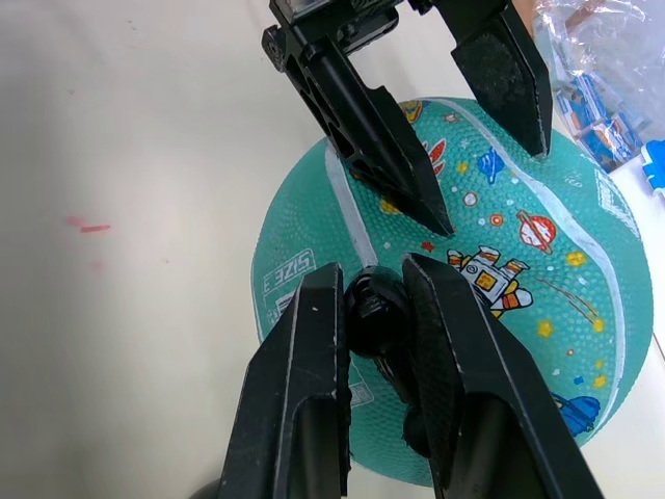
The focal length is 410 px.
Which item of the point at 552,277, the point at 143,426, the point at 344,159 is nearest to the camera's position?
the point at 552,277

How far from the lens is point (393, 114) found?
0.134 metres

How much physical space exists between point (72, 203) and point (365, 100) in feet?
0.688

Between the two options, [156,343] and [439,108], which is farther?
[156,343]

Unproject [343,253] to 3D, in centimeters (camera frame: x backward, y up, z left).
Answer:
(-13.3, -0.2, -0.3)

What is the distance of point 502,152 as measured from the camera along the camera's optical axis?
0.143m

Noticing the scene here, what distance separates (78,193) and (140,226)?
0.140 feet

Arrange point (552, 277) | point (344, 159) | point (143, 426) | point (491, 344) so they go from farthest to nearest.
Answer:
point (143, 426) > point (344, 159) > point (552, 277) > point (491, 344)

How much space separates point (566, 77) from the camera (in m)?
0.533

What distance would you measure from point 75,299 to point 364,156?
0.632ft

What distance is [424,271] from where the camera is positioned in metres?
0.084

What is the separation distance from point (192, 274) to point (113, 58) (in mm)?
188

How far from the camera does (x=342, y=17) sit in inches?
5.47

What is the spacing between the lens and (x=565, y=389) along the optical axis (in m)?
0.108

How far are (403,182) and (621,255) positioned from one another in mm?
70

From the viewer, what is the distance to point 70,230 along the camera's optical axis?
0.242 metres

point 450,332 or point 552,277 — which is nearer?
point 450,332

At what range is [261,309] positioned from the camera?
14.9cm

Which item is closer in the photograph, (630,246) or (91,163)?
(630,246)

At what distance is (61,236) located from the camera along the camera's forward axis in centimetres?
23.9

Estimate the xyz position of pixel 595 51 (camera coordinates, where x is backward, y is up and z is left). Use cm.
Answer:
(-53.9, 26.4, -35.5)

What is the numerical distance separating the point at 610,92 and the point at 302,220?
58.1 cm

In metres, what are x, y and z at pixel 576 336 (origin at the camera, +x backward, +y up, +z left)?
(-0.110, -0.025, -0.066)
